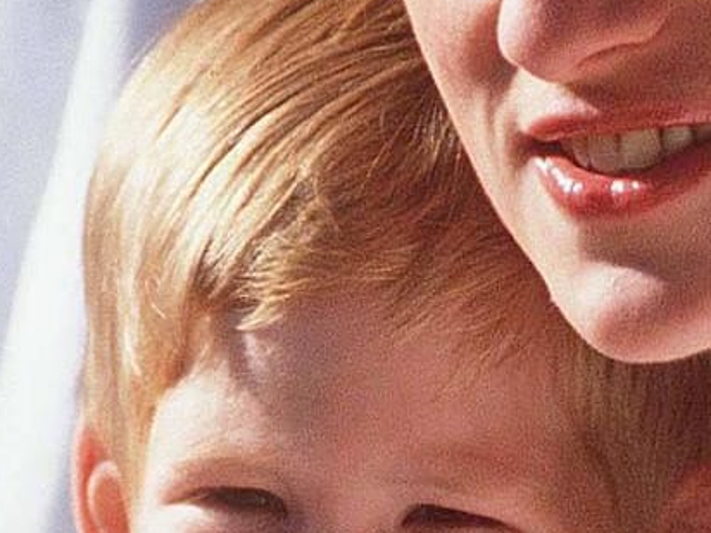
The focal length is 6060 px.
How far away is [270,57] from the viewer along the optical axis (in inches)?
149

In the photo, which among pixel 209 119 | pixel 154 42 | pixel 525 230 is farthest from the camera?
pixel 154 42

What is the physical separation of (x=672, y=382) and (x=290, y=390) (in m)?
0.28

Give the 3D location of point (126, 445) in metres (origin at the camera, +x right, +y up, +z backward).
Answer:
(-0.14, -0.11, -3.84)

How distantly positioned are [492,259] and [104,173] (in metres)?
0.47

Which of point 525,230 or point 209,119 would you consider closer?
point 525,230

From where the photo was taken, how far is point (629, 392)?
11.8ft

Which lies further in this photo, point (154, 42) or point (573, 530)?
point (154, 42)

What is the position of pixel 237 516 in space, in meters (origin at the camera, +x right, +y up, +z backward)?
(-0.07, -0.15, -3.57)

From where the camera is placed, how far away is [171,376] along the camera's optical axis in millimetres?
3664

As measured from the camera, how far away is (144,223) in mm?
3746

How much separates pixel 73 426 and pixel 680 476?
1.07m

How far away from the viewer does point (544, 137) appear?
10.2ft

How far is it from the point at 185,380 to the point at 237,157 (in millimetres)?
138

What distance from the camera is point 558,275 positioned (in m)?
3.12

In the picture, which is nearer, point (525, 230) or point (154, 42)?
point (525, 230)

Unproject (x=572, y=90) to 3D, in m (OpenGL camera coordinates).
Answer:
(0.11, 0.09, -3.03)

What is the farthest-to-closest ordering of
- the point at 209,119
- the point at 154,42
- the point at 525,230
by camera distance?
the point at 154,42 > the point at 209,119 > the point at 525,230

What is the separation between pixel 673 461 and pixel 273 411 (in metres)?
0.29

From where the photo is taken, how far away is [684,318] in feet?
9.88

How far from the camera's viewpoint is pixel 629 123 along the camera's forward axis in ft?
9.88

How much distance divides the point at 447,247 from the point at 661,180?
21.1 inches

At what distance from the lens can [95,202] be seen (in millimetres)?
3952
